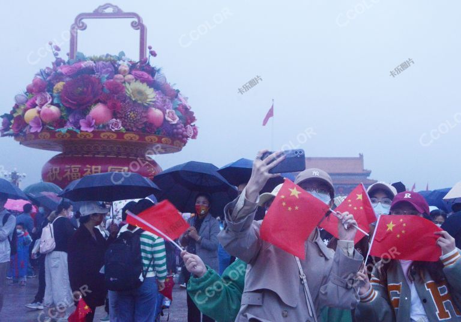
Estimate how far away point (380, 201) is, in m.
4.973
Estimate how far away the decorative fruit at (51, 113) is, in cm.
850.0
